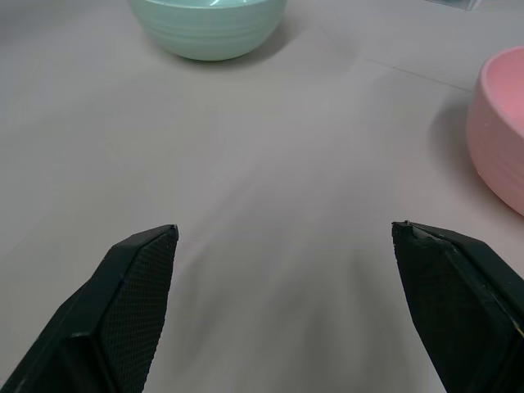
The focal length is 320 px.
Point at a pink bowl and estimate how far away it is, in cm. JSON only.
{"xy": [500, 127], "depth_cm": 15.1}
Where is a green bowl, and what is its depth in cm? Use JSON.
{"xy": [208, 24], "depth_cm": 21.6}
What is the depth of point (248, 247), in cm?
16.1
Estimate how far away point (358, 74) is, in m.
0.27
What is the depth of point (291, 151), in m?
0.21
